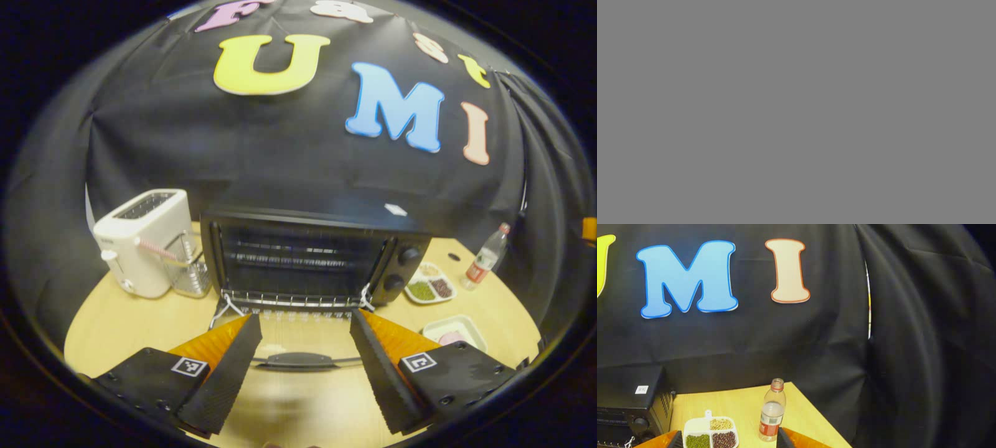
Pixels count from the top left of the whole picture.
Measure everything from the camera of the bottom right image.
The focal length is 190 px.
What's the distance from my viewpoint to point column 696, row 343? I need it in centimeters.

58.6 centimeters

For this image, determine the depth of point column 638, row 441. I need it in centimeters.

26.3 centimeters

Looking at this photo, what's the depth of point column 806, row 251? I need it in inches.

28.6 inches

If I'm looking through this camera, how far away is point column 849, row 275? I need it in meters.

0.829 meters

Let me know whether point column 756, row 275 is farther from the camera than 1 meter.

no

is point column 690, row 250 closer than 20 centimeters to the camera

no

